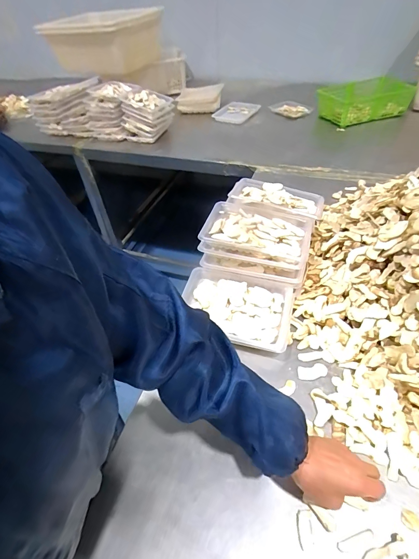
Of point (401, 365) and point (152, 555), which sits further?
point (401, 365)

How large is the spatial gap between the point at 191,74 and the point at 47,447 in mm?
2554

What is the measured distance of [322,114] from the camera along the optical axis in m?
1.442

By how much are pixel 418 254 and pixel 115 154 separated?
1248 millimetres

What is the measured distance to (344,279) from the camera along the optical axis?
2.044ft

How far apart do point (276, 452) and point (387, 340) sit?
292mm

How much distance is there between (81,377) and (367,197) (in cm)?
78.1

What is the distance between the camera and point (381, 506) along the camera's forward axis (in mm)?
414

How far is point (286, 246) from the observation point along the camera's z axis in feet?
2.037

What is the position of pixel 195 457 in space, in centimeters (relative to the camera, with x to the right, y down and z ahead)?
(-2.1, 26.7, 46.9)

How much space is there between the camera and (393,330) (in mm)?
507

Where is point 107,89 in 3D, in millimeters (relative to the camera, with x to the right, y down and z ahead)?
(-404, -747, 1232)

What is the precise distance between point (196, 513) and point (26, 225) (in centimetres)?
42.8

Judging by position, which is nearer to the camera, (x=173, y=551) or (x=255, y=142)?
(x=173, y=551)

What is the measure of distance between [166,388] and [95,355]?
0.156 m

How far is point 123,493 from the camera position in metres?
0.441

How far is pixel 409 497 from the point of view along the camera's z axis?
41.9 centimetres

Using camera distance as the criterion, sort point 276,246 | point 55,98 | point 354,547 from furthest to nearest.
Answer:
point 55,98 > point 276,246 > point 354,547

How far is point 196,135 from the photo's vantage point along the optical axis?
1.644 meters

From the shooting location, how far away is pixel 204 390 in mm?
361

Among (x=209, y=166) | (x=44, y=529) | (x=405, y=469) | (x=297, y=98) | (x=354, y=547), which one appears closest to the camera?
(x=44, y=529)

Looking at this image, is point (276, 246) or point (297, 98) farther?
point (297, 98)

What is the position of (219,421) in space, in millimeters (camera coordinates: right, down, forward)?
(11, 169, 370)
